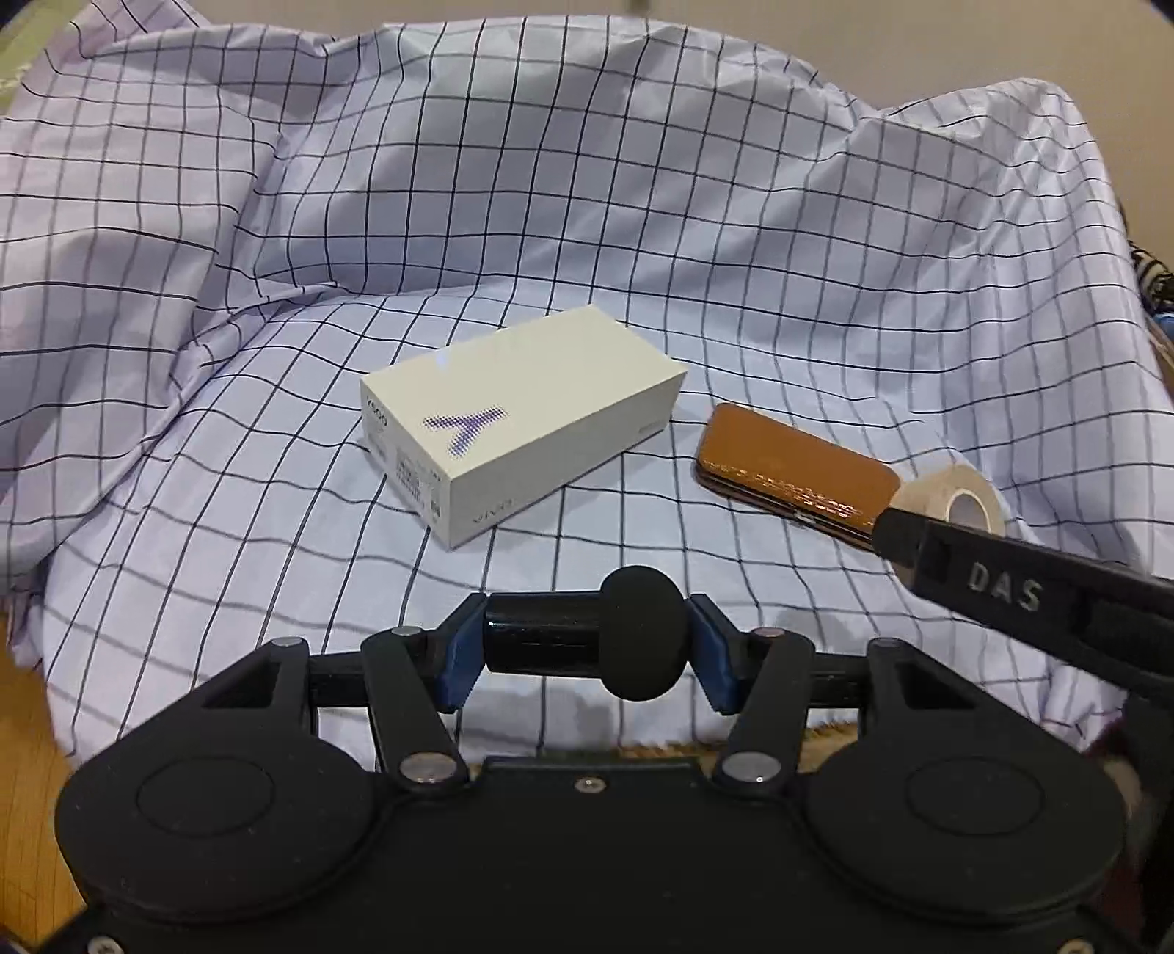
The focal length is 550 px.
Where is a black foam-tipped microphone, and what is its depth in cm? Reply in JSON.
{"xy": [588, 643], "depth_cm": 13.1}
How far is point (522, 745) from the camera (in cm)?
20.6
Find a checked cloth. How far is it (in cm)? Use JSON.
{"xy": [661, 221], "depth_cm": 44.6}
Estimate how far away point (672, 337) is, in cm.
46.7
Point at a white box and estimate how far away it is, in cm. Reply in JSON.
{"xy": [525, 434], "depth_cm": 26.6}
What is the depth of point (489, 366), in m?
0.302
